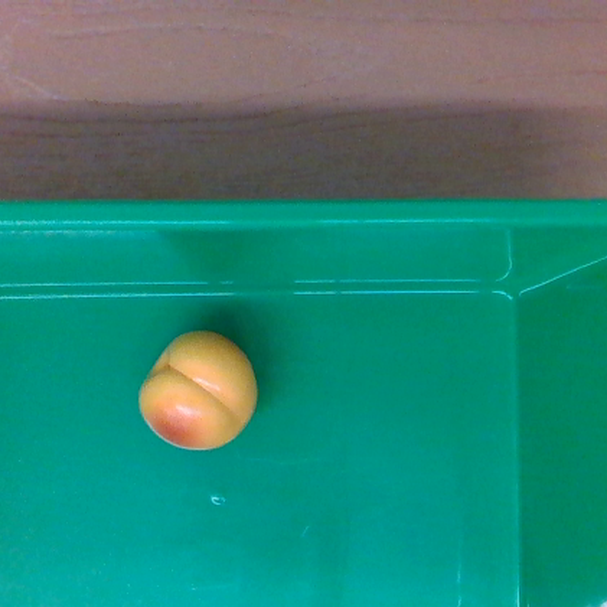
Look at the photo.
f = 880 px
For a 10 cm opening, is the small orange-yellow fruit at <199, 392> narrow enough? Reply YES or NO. YES.
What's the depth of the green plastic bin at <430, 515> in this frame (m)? 0.504 m.
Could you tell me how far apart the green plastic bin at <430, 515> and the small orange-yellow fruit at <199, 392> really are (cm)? 15.5 cm.
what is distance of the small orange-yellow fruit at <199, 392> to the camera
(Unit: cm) 44.6 cm.
